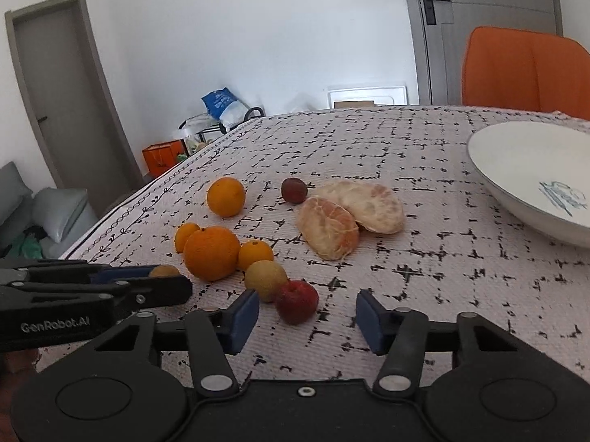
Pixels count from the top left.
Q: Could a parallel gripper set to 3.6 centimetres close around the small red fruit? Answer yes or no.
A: yes
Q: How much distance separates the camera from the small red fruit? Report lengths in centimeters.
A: 16.2 centimetres
